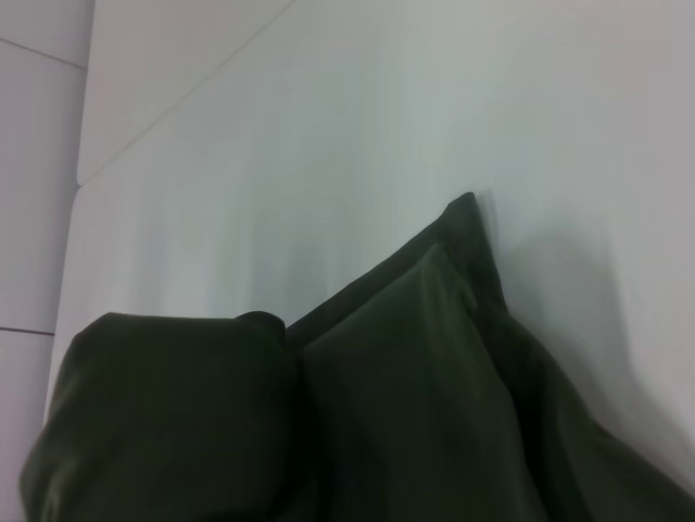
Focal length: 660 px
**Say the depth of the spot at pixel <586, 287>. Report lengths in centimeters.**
The distance from the camera to the spot at pixel <586, 287> is 26.9 centimeters.

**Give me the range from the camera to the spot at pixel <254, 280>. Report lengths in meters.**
Looking through the camera, the spot at pixel <254, 280> is about 0.480 meters away.

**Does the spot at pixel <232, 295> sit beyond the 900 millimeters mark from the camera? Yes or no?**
no

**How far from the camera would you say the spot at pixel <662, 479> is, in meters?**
In this image, the depth of the spot at pixel <662, 479> is roughly 0.224 meters.

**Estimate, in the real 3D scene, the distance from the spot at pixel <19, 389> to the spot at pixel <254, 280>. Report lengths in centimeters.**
The distance from the spot at pixel <19, 389> to the spot at pixel <254, 280> is 56.7 centimeters.

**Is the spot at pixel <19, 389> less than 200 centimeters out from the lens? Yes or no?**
yes

